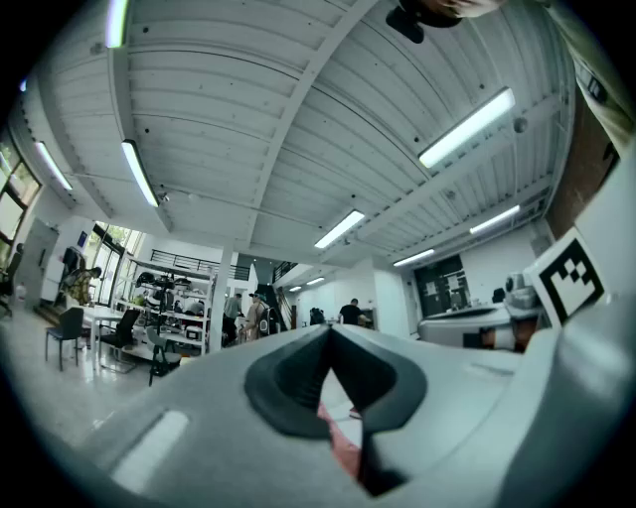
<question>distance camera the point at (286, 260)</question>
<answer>Around 3868 millimeters.</answer>
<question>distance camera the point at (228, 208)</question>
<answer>Around 2333 millimeters.</answer>
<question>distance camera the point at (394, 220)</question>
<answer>Around 2943 millimeters.</answer>
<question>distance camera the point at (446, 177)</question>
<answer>Around 1700 millimeters.</answer>
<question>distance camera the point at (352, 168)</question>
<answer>Around 1808 millimeters.</answer>
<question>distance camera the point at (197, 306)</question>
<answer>Around 2340 millimeters.</answer>
